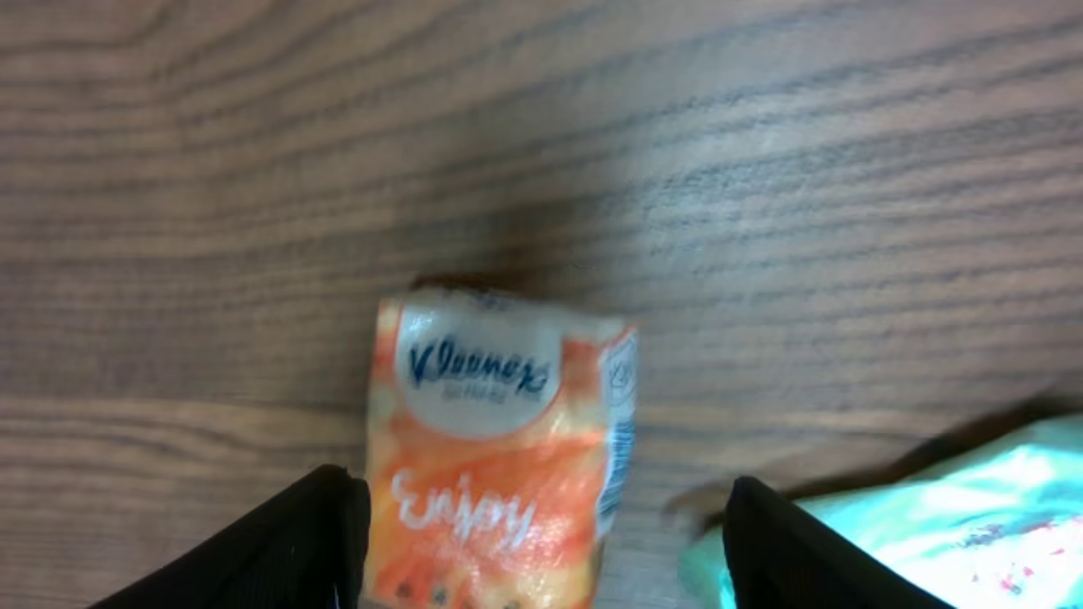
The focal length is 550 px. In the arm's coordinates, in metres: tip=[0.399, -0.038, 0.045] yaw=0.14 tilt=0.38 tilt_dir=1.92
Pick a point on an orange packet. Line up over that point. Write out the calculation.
Orange packet: pixel (501, 395)
Going straight down, the gripper lands at: (548, 457)
Gap right in the picture ≈ -0.010 m
Gap up in the picture ≈ 0.014 m
Picture right, in the arm's axes = (cos(yaw), sin(yaw)) = (cos(0.14), sin(0.14)) = (0.990, 0.140)
Picture up, in the arm's axes = (-sin(yaw), cos(yaw)) = (-0.140, 0.990)
Move = gap right × picture right + gap up × picture up = -0.010 × (0.990, 0.140) + 0.014 × (-0.140, 0.990) = (-0.012, 0.012) m
Goal = tip + move = (0.399, -0.038) + (-0.012, 0.012) = (0.387, -0.026) m
Distance to move = √((-0.012)² + 0.012²) = 0.017 m
Lined up already (within 0.02 m)? 0.017 < 0.02, so yes
